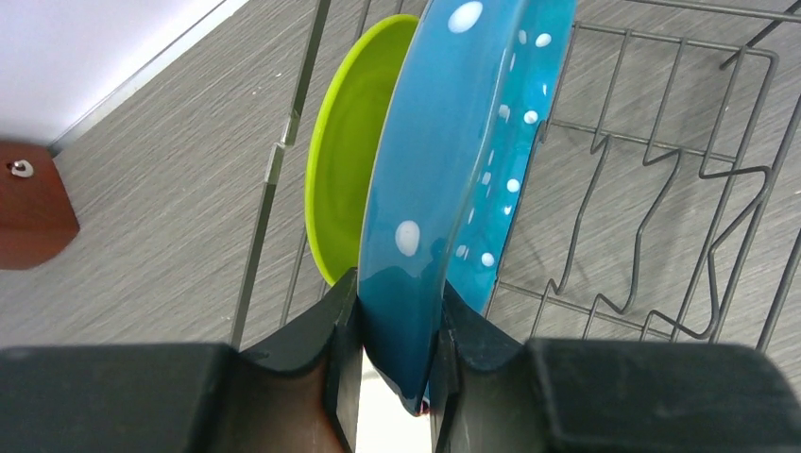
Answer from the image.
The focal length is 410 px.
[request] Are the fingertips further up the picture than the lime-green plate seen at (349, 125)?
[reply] No.
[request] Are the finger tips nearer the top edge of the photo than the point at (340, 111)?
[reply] No.
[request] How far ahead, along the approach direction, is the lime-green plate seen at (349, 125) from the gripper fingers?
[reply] 0.089 m.
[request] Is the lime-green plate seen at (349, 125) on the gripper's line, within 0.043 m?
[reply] yes
